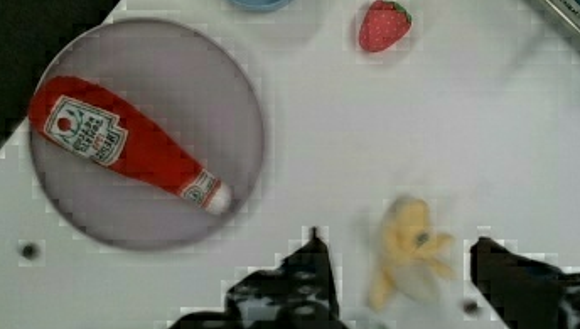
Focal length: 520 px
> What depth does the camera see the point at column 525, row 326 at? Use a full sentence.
From the viewpoint of this photo, the point at column 525, row 326 is 146 mm away.
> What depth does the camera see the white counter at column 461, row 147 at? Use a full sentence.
From the viewpoint of this photo, the white counter at column 461, row 147 is 574 mm away.
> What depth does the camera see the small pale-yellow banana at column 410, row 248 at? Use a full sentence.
From the viewpoint of this photo, the small pale-yellow banana at column 410, row 248 is 570 mm away.
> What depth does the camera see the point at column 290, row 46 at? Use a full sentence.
From the viewpoint of this photo, the point at column 290, row 46 is 589 mm away.
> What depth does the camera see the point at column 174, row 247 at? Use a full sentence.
From the viewpoint of this photo, the point at column 174, row 247 is 572 mm away.
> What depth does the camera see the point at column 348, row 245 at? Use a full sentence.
From the viewpoint of this photo, the point at column 348, row 245 is 572 mm away.
